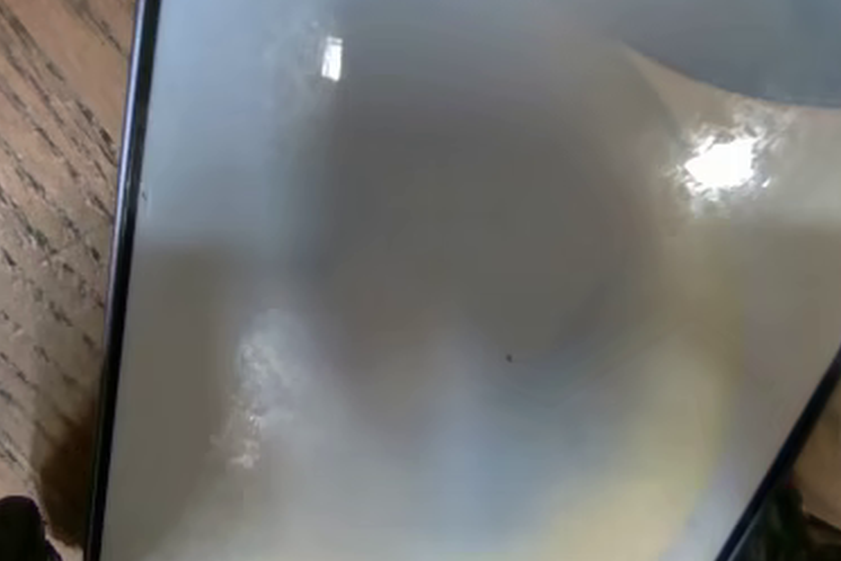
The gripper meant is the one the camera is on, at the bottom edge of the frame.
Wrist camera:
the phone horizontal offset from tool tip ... 1.6 cm to the right.
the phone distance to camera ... 7.2 cm.
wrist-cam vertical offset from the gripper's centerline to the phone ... 5.5 cm up.
